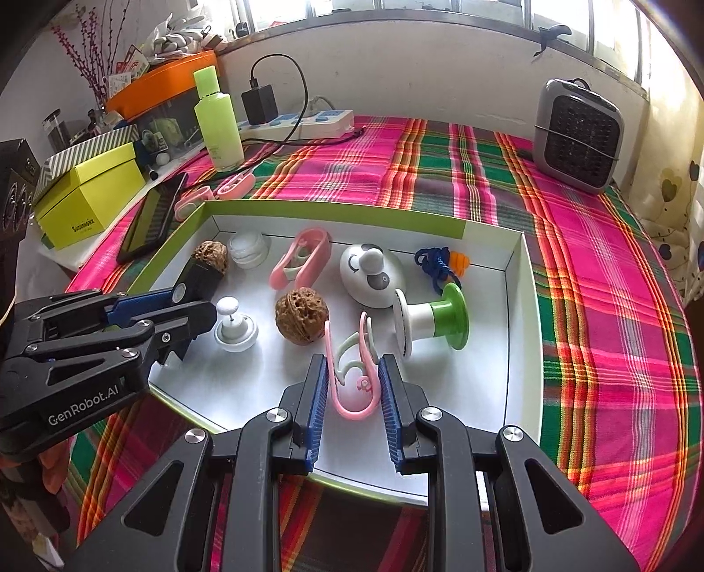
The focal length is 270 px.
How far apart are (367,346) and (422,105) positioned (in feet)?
1.65

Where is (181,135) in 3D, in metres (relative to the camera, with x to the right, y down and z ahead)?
(-0.356, -0.338, 0.417)

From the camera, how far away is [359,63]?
37.7 cm

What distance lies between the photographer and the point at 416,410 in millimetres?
81

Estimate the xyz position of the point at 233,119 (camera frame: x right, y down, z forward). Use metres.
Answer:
(-0.153, -0.231, 0.277)

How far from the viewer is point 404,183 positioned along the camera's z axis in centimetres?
23.3

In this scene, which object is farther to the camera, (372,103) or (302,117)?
(372,103)

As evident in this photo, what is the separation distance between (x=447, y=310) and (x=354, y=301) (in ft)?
0.19

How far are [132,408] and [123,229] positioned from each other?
0.29 meters

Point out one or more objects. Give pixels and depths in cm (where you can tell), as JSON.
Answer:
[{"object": "white knob", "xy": [235, 325], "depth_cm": 13.5}, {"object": "pink clip", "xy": [354, 374]}, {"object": "white round toy", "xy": [372, 274], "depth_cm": 14.5}, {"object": "blue cord", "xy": [435, 263]}, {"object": "small clear jar", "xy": [247, 248]}]

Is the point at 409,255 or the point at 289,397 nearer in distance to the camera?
the point at 289,397

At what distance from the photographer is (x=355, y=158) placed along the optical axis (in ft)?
0.94

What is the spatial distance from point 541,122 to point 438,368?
1.024 ft

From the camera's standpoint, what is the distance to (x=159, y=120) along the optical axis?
0.37 m

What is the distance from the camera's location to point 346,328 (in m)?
0.15

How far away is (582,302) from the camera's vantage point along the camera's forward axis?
0.460 ft

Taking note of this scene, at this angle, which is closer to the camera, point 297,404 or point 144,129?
point 297,404

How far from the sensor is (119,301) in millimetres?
113
